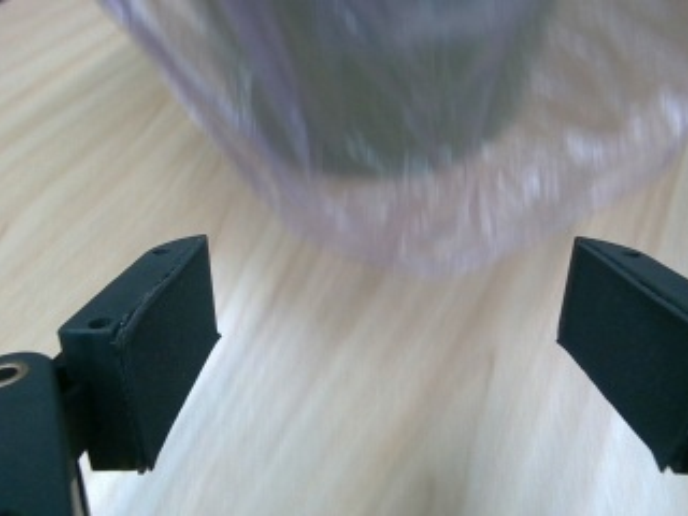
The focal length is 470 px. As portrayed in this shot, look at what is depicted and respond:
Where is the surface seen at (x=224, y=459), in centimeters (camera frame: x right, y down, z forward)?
(-3.9, 6.6, 15.4)

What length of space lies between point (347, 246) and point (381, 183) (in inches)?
1.53

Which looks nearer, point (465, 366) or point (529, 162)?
point (465, 366)

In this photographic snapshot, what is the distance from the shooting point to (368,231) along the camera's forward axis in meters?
0.21

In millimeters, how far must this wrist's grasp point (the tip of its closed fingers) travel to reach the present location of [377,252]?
86

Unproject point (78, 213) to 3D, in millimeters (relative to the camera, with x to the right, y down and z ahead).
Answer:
(-131, -22, 229)

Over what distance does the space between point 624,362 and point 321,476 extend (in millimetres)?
106

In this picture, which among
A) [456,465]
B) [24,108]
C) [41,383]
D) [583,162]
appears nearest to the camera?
[41,383]

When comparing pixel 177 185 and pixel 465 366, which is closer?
pixel 465 366

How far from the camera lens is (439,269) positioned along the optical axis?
0.19 m

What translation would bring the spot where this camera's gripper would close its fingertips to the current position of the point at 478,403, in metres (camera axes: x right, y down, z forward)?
(0.034, 0.043, 0.045)

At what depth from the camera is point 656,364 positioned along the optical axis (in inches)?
2.60

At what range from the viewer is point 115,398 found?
66mm

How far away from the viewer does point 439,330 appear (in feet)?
0.57

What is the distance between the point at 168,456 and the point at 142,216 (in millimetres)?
117

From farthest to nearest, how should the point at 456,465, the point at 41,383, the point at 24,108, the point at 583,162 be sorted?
1. the point at 24,108
2. the point at 583,162
3. the point at 456,465
4. the point at 41,383

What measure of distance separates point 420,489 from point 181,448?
0.08 m

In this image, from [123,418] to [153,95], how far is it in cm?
26.5

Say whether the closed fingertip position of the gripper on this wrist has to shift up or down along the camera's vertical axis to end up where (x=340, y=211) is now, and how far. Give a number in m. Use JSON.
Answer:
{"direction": "up", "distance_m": 0.028}

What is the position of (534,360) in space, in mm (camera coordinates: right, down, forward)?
(68, 36, 164)

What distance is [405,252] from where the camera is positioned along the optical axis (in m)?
0.20

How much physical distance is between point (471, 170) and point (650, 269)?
15.4cm

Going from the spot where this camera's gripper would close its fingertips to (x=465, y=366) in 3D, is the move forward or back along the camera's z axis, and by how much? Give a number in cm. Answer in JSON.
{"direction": "forward", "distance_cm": 5.3}

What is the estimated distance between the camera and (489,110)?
23.1 cm

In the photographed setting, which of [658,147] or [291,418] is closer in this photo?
[291,418]

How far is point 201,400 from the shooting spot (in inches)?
6.55

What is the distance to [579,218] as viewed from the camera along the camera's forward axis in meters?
0.20
